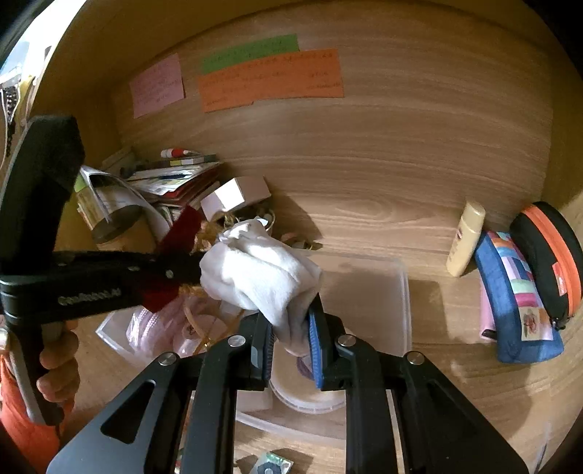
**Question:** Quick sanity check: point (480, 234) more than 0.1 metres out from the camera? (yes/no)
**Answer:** yes

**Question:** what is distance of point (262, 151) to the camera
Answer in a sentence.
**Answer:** The range from the camera to point (262, 151) is 0.295 metres.

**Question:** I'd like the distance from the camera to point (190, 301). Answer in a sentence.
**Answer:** By my estimate, point (190, 301) is 0.174 metres from the camera.

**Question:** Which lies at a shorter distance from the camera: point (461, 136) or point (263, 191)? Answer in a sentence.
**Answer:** Measured from the camera, the closer of point (461, 136) and point (263, 191) is point (461, 136).

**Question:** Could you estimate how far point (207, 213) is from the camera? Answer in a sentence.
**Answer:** Point (207, 213) appears at a camera distance of 0.292 metres.

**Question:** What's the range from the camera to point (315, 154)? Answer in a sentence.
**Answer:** In camera coordinates, point (315, 154) has a depth of 0.274 metres.

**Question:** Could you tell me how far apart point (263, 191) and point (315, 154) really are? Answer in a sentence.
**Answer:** A straight line from point (263, 191) to point (315, 154) would be 0.089 metres long.

